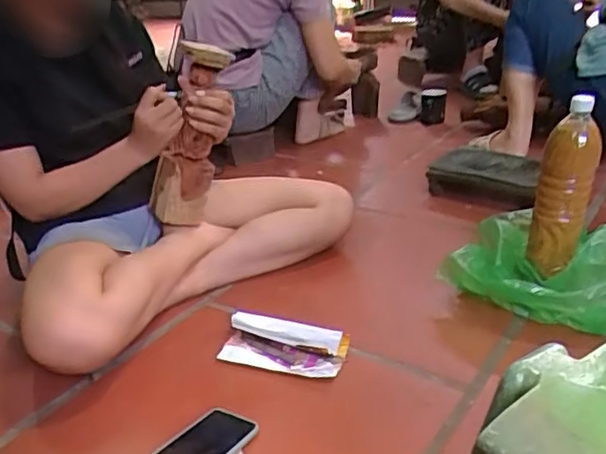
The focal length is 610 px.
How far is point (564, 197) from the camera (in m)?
0.913
